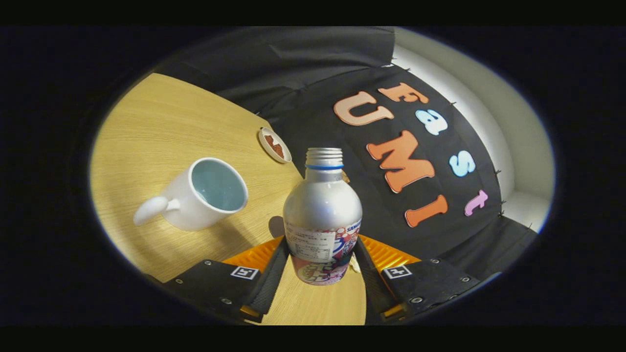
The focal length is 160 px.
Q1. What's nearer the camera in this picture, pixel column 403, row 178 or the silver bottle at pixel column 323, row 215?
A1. silver bottle at pixel column 323, row 215

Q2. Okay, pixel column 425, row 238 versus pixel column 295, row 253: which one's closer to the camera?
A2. pixel column 295, row 253

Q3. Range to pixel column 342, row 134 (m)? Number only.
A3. 0.735

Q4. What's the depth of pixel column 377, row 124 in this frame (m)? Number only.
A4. 0.703

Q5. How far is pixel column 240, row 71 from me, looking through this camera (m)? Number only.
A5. 0.533

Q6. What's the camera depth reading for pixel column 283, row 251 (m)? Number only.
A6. 0.123

